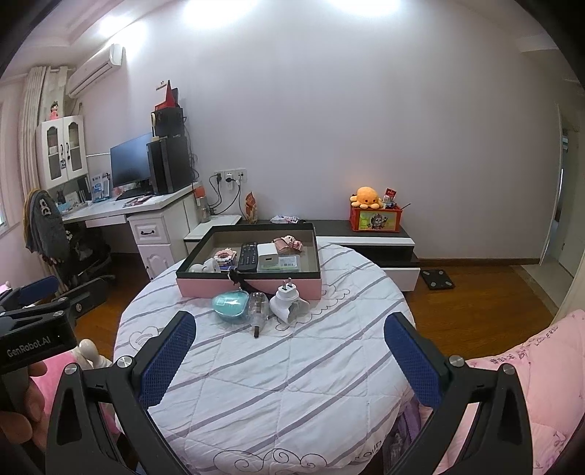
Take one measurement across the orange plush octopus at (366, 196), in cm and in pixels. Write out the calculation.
Real size ≈ 14.4 cm
Opposite edges: (366, 186), (366, 209)
Size in the image = 209 - 186 = 23 px
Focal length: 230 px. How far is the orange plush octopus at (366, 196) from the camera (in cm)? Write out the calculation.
Depth = focal length × real size / size in the image = 230 × 14.4 / 23 = 144.0 cm
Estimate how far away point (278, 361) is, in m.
0.293
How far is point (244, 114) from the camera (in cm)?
133.3
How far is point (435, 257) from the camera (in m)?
1.676
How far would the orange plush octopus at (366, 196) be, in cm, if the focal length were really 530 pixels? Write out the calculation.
Depth = focal length × real size / size in the image = 530 × 14.4 / 23 = 331.8 cm
